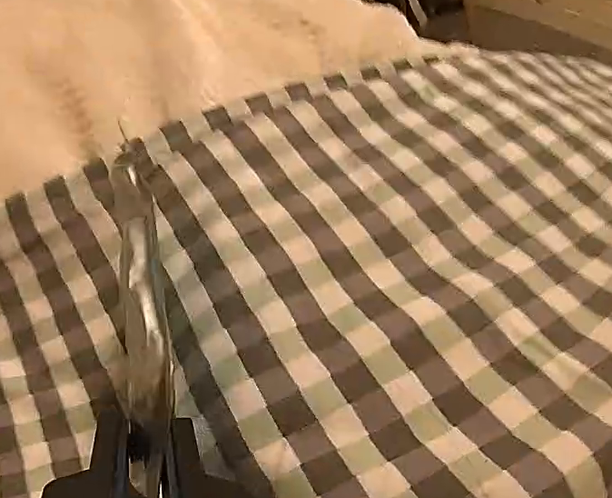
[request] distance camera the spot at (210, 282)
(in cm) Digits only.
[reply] 17.0
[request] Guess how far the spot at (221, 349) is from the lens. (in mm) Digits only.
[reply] 152
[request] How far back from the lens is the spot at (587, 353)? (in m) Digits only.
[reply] 0.132
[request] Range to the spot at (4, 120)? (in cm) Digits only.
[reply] 26.5
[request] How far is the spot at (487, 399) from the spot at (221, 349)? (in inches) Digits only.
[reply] 2.9
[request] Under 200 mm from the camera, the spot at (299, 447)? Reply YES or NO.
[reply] YES.
